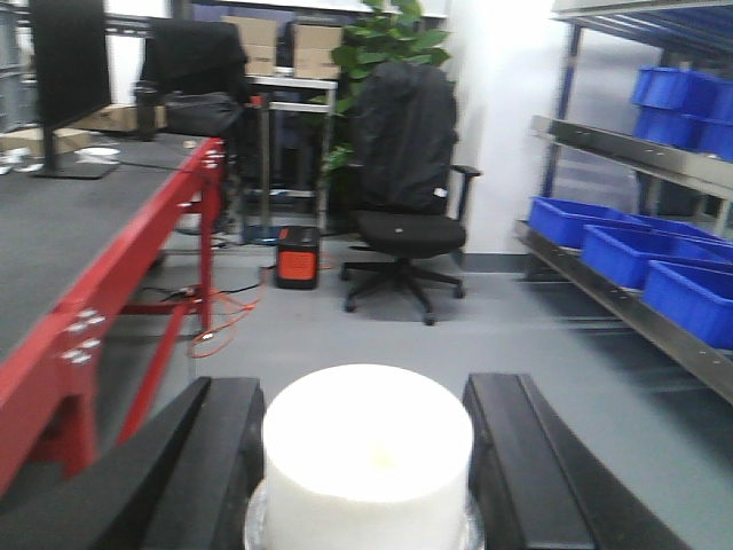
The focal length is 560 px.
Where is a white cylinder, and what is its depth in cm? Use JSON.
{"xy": [367, 453], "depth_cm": 9.7}
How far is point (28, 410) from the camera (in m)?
0.644
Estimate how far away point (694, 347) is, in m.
1.994
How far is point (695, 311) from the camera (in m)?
2.015
